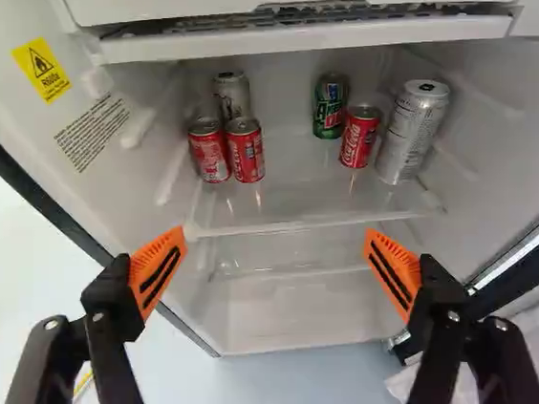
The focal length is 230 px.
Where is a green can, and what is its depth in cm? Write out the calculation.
Location: (331, 106)
Opposite edges: (329, 139), (332, 73)
Size in the image = sqrt((332 - 329)**2 + (139 - 73)**2) = 66 px
Physical size ~ 12.6 cm
Distance = focal length * physical size / size in the image = 230 * 12.6 / 66 = 43.9 cm
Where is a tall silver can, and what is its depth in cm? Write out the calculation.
Location: (413, 132)
Opposite edges: (389, 184), (431, 79)
Size in the image = sqrt((431 - 389)**2 + (184 - 79)**2) = 113 px
Physical size ~ 16.4 cm
Distance = focal length * physical size / size in the image = 230 * 16.4 / 113 = 33.4 cm
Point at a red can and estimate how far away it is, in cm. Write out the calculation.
Location: (359, 137)
Opposite edges: (352, 168), (366, 104)
Size in the image = sqrt((366 - 352)**2 + (168 - 104)**2) = 66 px
Physical size ~ 11.3 cm
Distance = focal length * physical size / size in the image = 230 * 11.3 / 66 = 39.4 cm
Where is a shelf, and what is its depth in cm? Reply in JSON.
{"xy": [284, 198], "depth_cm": 55.3}
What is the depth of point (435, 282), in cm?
11.6
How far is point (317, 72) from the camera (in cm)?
45.0
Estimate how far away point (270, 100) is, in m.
0.482
